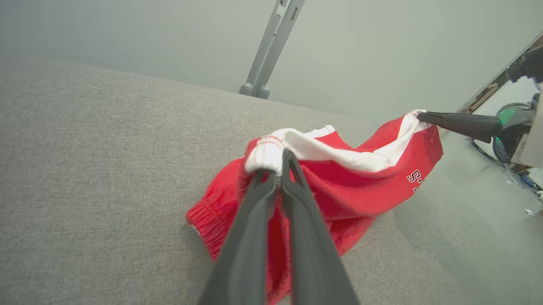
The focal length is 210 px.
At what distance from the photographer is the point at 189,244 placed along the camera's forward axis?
16.3 centimetres

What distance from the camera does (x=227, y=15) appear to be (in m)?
0.542

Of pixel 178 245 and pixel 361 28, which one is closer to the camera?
pixel 178 245

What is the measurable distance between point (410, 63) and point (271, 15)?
609 mm

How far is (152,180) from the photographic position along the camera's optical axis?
18.6 centimetres

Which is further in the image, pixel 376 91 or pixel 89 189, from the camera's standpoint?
pixel 376 91

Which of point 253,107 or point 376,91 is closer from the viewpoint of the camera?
point 253,107

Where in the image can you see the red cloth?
[360,182]

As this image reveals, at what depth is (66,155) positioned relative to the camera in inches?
6.69

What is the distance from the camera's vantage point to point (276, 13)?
0.583 m

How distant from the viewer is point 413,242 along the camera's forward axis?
0.912 feet

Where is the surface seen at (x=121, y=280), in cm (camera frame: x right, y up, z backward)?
(-9.8, -8.8, -13.1)

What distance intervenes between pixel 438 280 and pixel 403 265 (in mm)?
63

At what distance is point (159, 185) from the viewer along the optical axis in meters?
0.186

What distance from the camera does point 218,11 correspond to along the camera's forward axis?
52.8 cm

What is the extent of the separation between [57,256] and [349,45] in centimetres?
83.3

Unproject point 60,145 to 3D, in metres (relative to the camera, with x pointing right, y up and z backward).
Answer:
(-0.185, 0.001, -0.174)

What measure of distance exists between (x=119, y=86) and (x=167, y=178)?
165 mm
